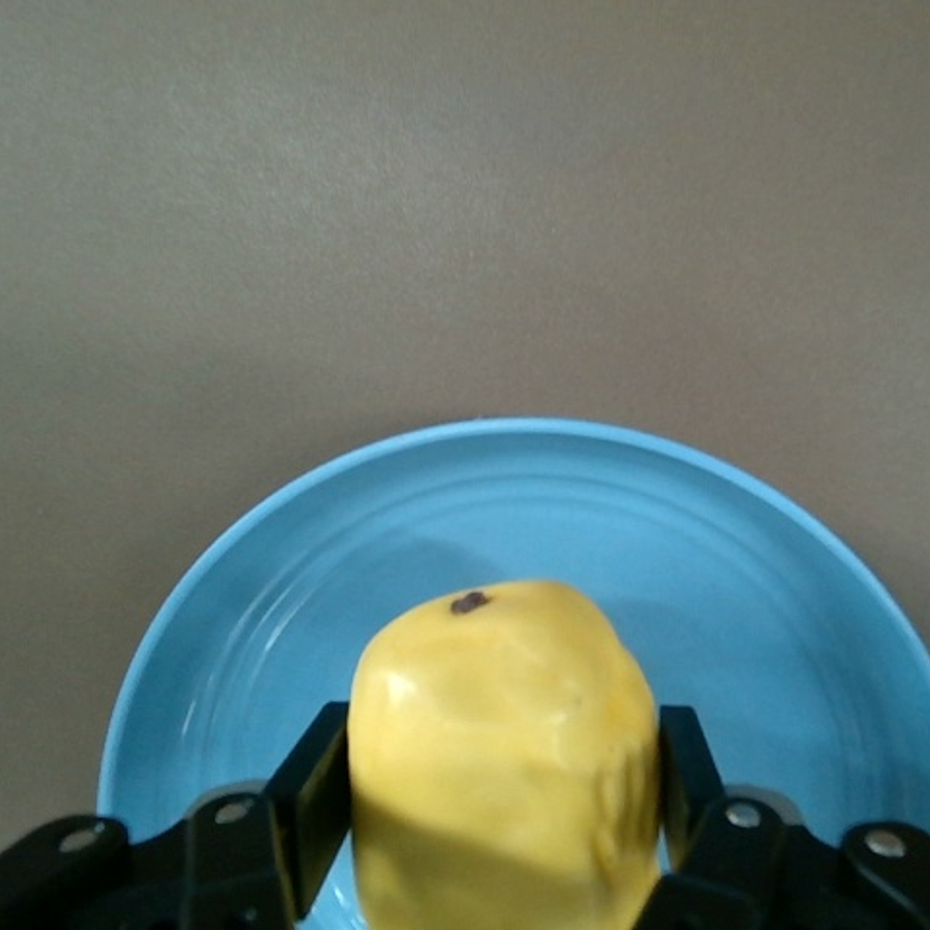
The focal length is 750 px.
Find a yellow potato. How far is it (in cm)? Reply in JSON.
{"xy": [502, 746], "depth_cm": 12.0}
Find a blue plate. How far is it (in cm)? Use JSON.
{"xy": [578, 504], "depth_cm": 17.7}
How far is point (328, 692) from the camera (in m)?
0.185
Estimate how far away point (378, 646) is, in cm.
13.0
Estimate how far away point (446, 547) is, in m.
0.181
